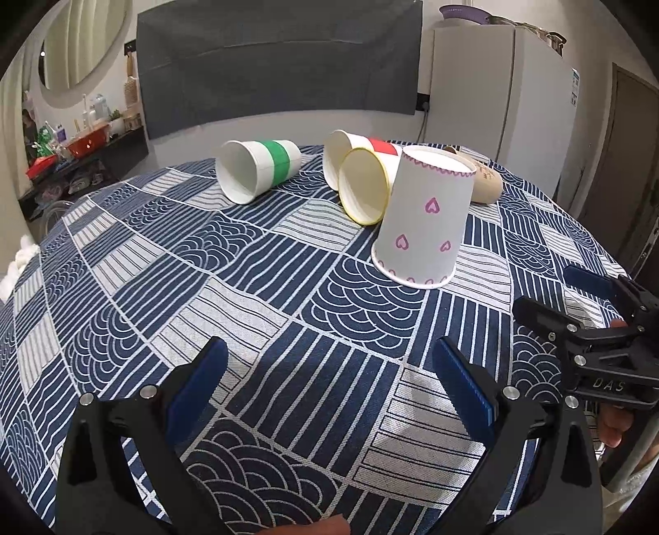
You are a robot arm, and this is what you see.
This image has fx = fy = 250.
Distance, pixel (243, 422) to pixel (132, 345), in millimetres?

~100 millimetres.

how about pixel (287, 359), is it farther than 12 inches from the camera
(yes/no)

No.

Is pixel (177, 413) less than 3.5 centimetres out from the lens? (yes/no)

No.

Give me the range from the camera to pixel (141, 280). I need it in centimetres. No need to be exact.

~18 centimetres.

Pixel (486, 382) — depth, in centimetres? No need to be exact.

~7 centimetres.

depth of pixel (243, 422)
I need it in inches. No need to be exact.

~4 inches.

